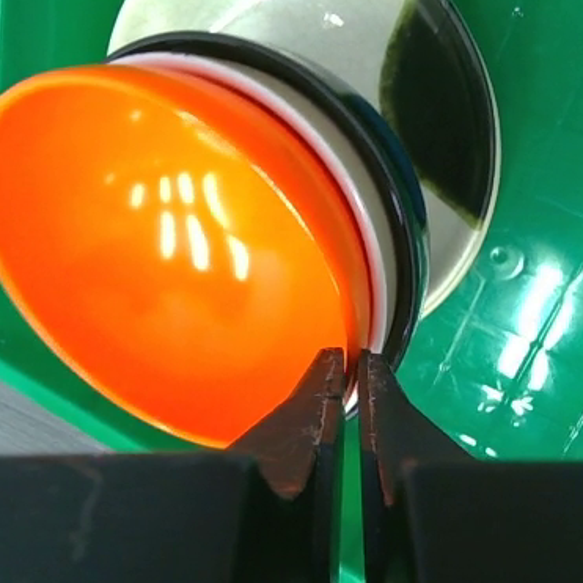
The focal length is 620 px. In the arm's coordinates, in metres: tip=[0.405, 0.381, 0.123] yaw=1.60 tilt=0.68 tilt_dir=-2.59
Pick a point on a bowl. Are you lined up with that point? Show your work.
Bowl: at (170, 239)
Going straight down, the gripper lands at: (433, 285)
Gap right in the image: about -0.061 m
Gap up in the image: about 0.023 m
Image right, in the arm's axes = (cos(yaw), sin(yaw)) = (cos(1.60), sin(1.60)) = (-0.029, 1.000)
Image up, in the arm's axes = (-sin(yaw), cos(yaw)) = (-1.000, -0.029)
Move = gap right * image right + gap up * image up = -0.061 * (-0.029, 1.000) + 0.023 * (-1.000, -0.029) = (-0.021, -0.062) m
Goal = tip + move = (0.405, 0.381) + (-0.021, -0.062) = (0.384, 0.319) m
Distance to move = sqrt((-0.021)^2 + (-0.062)^2) = 0.065 m
Lined up (within 0.02 m)? 0.065 >= 0.02, so no
